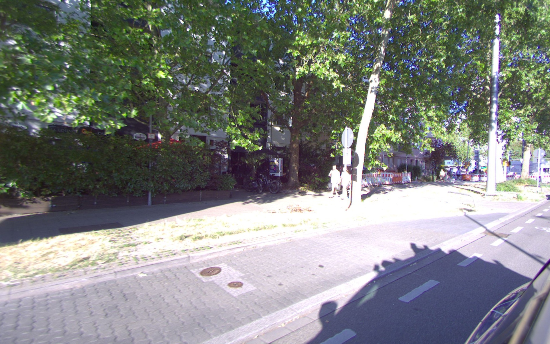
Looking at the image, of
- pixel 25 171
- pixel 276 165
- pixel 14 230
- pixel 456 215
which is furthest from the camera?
pixel 276 165

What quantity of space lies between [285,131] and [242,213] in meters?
16.5

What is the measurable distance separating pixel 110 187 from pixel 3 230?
3773 millimetres

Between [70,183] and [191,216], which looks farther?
[70,183]

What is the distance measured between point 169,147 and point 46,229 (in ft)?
16.0

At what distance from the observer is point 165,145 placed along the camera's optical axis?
12351mm

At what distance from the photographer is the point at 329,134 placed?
16.2m

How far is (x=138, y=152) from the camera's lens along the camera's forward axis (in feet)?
32.2

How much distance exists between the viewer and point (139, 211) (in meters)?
8.90

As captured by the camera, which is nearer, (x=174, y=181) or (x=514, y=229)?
(x=514, y=229)

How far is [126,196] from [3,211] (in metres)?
3.16

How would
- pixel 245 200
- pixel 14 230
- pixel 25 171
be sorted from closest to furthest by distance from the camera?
pixel 14 230, pixel 25 171, pixel 245 200

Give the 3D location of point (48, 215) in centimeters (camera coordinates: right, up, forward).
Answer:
(-634, -127, 808)

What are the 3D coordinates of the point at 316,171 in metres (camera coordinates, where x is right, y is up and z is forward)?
(2.66, -0.16, 16.71)

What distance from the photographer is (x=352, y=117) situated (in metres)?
12.6

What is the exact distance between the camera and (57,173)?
8.20 metres

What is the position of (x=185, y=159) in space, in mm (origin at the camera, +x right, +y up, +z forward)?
(-3262, 321, 10757)

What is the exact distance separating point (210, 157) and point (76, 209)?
488 cm

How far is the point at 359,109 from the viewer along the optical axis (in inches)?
514

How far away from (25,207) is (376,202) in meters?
11.1

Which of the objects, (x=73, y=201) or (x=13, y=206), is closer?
(x=13, y=206)

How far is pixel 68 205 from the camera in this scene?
8.85 meters

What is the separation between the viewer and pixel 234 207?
10418 mm
